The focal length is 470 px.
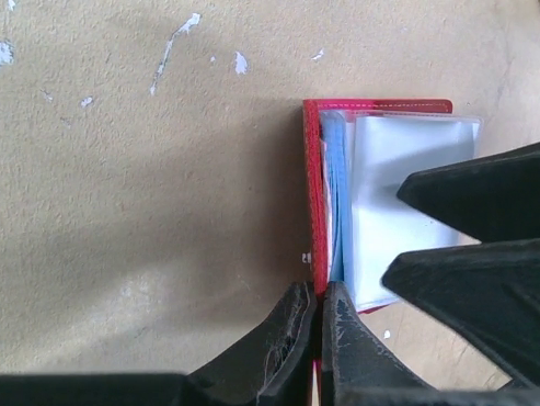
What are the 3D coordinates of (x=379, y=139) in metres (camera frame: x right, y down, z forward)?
(0.046, -0.026, 0.194)

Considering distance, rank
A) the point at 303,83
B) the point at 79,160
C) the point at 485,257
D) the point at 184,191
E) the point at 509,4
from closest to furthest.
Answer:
the point at 485,257 < the point at 79,160 < the point at 184,191 < the point at 303,83 < the point at 509,4

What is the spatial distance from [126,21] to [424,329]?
228mm

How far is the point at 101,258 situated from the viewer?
155 mm

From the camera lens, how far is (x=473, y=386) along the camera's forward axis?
1.087ft

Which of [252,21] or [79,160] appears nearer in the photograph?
[79,160]

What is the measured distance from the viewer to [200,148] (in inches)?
6.62

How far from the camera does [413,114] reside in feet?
0.67

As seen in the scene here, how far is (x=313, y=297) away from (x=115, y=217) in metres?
0.07

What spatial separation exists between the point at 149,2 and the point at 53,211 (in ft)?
0.22

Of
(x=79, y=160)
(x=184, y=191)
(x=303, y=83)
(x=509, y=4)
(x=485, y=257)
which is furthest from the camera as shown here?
(x=509, y=4)

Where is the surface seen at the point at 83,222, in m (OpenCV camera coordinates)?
(-0.054, 0.006, 0.150)

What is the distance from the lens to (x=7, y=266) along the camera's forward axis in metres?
0.14

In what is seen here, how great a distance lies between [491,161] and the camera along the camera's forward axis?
16.8cm

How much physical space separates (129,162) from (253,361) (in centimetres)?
9.2

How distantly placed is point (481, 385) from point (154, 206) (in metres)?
0.30

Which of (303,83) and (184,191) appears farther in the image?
(303,83)

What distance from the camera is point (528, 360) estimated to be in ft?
0.44

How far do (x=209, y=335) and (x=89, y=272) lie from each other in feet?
0.17

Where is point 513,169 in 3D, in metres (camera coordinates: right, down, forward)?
(0.091, -0.013, 0.165)

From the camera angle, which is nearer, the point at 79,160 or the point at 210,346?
the point at 79,160

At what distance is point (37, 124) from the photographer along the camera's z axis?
139 millimetres

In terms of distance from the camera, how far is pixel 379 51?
0.687 feet
